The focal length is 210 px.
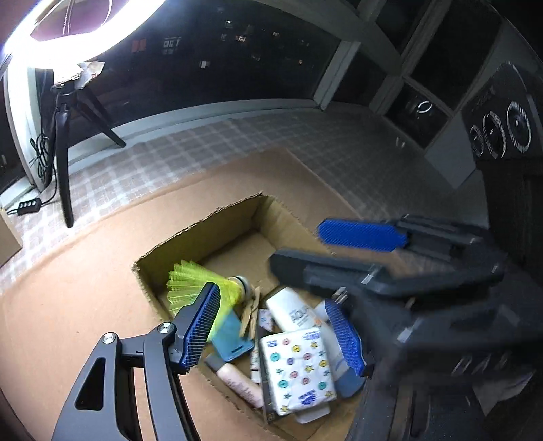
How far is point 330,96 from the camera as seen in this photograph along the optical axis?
26.44 inches

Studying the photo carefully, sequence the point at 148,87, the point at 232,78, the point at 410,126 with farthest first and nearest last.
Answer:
the point at 410,126, the point at 232,78, the point at 148,87

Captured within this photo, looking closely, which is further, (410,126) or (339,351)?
(410,126)

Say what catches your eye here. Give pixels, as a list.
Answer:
- yellow shuttlecock (197,287)

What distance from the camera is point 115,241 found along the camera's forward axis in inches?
8.24

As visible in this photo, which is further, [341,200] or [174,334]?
[341,200]

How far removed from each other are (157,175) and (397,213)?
1.725 feet

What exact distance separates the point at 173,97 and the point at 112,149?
0.17 metres

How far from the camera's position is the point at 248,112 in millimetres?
502

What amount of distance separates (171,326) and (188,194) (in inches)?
9.77

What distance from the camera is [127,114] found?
299 mm

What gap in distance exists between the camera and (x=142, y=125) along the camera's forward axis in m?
0.33

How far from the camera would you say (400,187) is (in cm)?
55.5

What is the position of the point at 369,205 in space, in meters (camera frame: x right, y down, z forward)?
(0.213, -0.058, 0.426)

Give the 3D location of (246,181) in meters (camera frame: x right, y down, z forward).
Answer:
(-0.043, -0.082, 0.336)

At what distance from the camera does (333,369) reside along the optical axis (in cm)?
17.1

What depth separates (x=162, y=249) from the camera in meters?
0.17

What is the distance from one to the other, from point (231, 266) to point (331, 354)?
0.489 ft
